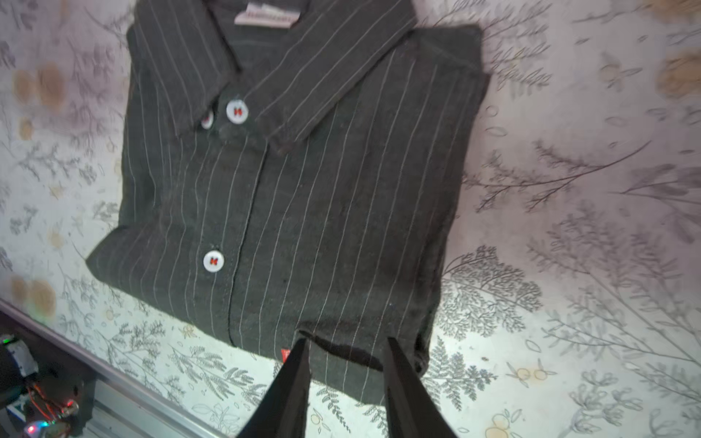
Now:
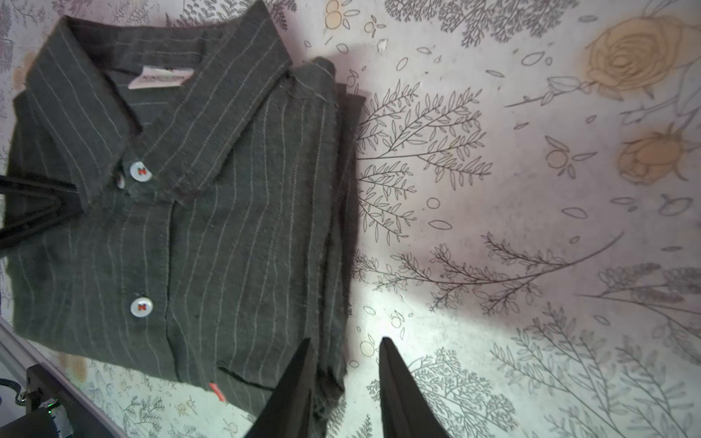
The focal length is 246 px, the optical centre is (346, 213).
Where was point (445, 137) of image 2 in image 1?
[510, 48]
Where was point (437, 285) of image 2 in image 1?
[486, 189]
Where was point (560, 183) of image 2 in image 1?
[608, 95]
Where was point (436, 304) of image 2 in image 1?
[482, 206]
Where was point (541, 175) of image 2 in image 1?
[593, 87]
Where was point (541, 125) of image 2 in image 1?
[599, 42]
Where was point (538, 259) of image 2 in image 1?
[579, 163]
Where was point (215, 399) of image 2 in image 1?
hidden
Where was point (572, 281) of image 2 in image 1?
[605, 181]
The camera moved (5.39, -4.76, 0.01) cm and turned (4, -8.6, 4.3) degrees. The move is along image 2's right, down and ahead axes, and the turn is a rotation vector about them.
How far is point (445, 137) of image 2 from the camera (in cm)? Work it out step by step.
In image 1: (510, 48)
Lens distortion: small, but non-square pixels can throw off triangulation
Depth ≈ 12.9 cm
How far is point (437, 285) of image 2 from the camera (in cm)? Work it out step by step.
In image 1: (486, 189)
Lens distortion: small
Corrected for the turn = (486, 189) rotated by (-4, 8.6, -4.3) degrees = (537, 192)
Disparity in x = 537 − 437 = 100 px
Pixels from centre = 537 − 346 = 191 px
Depth = (focal length × move right − pixels from centre × move ahead) / disparity = (246 × 5.39 − 191 × 0.01) / 100 = (1325.94 − 1.91) / 100 = 1324.03 / 100 = 13.2 cm
